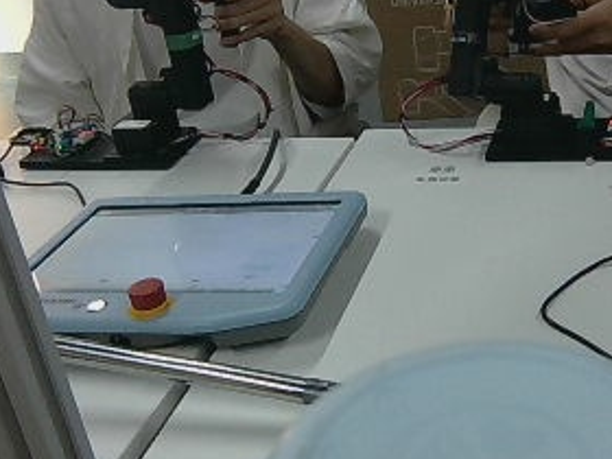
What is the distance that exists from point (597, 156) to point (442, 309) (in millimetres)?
295

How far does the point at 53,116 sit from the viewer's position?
158.0 cm

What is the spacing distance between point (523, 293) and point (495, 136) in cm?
27.5

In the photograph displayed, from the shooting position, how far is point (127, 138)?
1190 millimetres

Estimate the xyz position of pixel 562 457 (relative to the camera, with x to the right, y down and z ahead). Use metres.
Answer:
(0.031, 0.027, 0.121)

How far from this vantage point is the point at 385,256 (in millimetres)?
911

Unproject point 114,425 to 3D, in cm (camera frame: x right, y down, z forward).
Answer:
(-13.9, 14.3, 77.2)

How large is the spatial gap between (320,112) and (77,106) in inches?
15.01

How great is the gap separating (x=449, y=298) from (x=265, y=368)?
16.1 cm

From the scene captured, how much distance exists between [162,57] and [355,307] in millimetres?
746

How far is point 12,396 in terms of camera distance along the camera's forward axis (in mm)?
475

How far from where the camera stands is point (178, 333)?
2.656ft

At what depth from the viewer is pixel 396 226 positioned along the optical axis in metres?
0.96

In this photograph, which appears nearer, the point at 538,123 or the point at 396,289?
the point at 396,289

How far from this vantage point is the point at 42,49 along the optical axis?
1.58 metres

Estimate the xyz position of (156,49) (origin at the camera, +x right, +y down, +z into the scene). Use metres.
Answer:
(-0.213, -0.259, 1.477)

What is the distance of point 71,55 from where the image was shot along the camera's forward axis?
1.57 m

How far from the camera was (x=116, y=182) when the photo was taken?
3.770ft

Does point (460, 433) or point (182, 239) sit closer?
point (460, 433)

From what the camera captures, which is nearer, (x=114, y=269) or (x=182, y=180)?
(x=114, y=269)

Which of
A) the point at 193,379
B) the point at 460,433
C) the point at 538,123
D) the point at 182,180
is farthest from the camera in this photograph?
the point at 182,180

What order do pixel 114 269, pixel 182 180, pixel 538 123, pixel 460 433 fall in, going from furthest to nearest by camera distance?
pixel 182 180, pixel 538 123, pixel 114 269, pixel 460 433

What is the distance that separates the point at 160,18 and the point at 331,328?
47.8 centimetres
